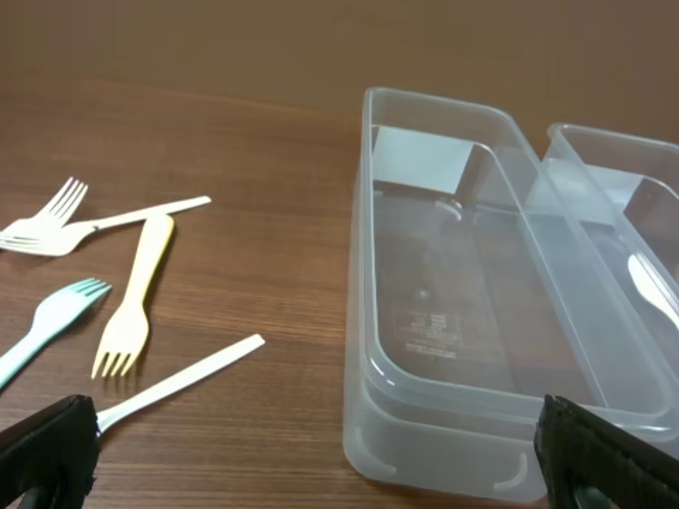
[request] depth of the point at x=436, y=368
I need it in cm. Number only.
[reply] 30.5
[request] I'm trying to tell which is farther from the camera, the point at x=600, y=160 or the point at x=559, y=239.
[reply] point at x=600, y=160
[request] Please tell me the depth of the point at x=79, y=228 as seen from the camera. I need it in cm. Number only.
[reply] 33.8
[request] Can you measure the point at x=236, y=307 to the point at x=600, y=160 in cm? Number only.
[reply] 35.4
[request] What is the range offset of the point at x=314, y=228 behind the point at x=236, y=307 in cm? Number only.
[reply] 8.5
